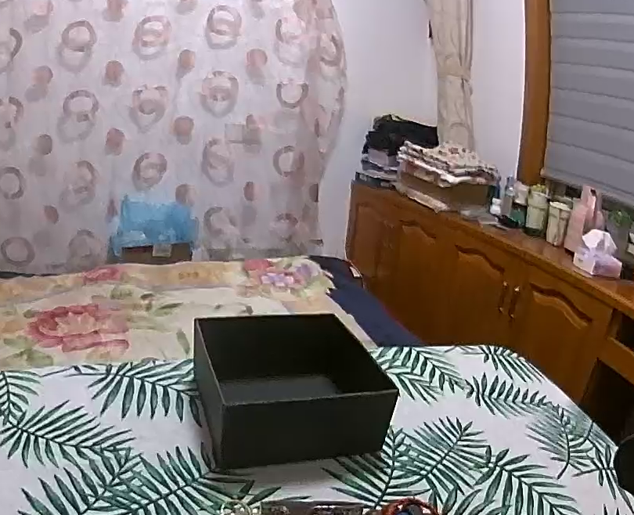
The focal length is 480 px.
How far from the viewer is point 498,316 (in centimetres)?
158.0

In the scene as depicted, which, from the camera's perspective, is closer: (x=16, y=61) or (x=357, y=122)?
(x=16, y=61)

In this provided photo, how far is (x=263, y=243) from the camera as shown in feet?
7.627

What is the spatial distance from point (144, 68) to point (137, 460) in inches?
78.78

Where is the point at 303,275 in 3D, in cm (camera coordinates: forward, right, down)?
(157.6, -4.5, 5.8)

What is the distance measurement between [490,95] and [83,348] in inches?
79.84

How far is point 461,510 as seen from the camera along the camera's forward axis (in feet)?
0.975

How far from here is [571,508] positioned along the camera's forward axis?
31.1 centimetres

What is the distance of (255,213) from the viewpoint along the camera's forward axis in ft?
7.476

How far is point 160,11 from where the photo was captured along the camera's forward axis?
6.165 ft

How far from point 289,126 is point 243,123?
0.216 metres

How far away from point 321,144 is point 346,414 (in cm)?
211.2

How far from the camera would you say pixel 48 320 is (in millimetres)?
1091

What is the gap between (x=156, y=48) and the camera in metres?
1.921

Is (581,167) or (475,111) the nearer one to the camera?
(581,167)

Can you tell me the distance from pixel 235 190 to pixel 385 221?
0.701 metres

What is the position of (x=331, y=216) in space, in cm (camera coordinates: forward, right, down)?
(248.1, 7.8, -21.2)

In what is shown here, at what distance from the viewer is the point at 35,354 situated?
90.6cm

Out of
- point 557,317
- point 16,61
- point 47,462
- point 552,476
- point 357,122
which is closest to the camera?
point 47,462

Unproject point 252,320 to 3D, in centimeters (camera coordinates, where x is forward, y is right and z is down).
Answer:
(40.8, -5.5, 5.4)

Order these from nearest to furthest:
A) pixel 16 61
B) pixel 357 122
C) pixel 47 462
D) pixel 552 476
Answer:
pixel 47 462, pixel 552 476, pixel 16 61, pixel 357 122

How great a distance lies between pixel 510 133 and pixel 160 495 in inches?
84.37

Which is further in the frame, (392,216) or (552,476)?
(392,216)
